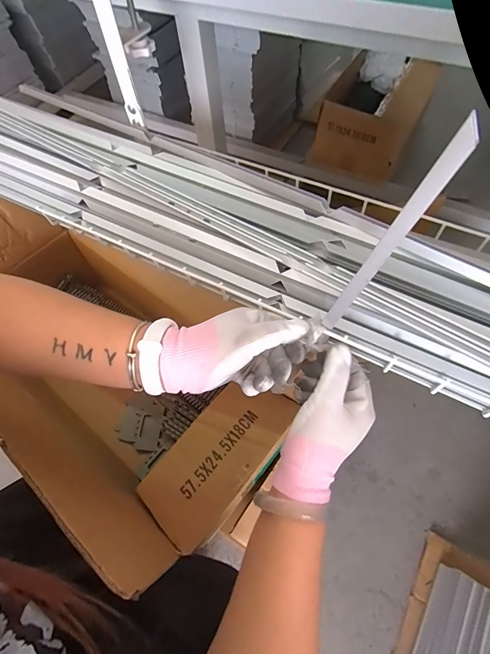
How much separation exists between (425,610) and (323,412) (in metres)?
0.634

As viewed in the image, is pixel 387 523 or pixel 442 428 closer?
pixel 387 523

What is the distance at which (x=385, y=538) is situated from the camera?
715 mm

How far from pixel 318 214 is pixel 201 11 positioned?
0.316 m

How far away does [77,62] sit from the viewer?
134.1 centimetres

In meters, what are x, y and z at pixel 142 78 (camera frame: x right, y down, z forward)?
(-0.348, -0.842, 1.152)

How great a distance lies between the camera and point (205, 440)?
497mm

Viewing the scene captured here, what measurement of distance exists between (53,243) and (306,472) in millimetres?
646

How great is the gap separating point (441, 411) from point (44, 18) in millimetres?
1745

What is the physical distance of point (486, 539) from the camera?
70.3cm

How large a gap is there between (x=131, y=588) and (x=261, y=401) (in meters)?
0.267

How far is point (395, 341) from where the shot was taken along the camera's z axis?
0.316 meters

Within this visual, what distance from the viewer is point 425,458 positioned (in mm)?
788

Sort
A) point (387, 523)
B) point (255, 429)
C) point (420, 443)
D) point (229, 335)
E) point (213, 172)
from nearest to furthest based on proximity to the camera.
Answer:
point (229, 335)
point (213, 172)
point (255, 429)
point (387, 523)
point (420, 443)

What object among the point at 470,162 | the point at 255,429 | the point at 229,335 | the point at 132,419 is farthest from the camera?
the point at 470,162

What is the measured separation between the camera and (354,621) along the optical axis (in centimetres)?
65.0

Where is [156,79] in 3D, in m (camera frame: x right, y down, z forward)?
(-0.301, -0.844, 1.159)

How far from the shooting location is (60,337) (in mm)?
296

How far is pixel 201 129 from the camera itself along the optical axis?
1.918 ft

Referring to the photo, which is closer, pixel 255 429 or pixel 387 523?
pixel 255 429

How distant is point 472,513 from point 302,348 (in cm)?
69.9

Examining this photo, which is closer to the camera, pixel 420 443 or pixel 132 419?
pixel 132 419

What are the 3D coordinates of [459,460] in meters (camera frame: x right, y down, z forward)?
(0.489, 0.305, 0.776)
